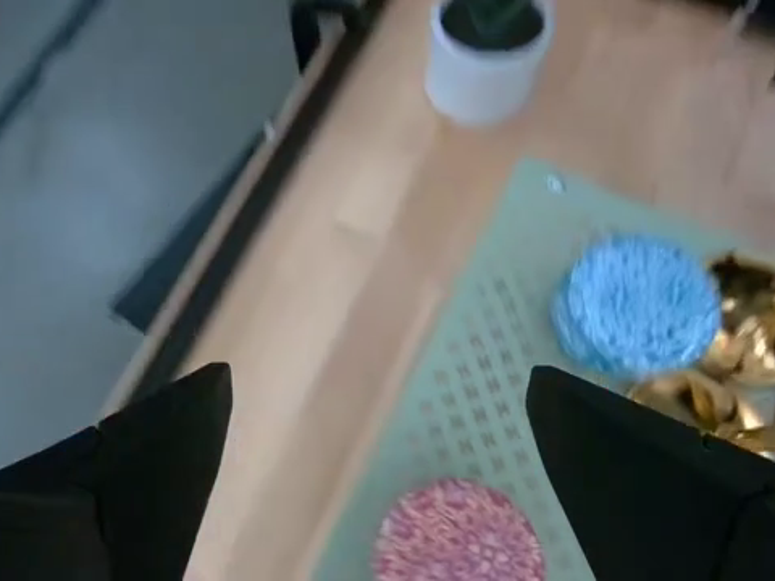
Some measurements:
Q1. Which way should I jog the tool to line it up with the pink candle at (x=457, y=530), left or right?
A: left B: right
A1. B

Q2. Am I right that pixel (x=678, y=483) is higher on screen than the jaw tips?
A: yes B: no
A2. B

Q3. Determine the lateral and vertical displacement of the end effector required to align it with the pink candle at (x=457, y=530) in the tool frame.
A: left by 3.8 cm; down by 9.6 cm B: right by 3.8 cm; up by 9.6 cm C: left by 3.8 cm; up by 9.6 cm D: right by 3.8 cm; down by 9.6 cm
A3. D

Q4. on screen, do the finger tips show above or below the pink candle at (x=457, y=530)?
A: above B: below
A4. A

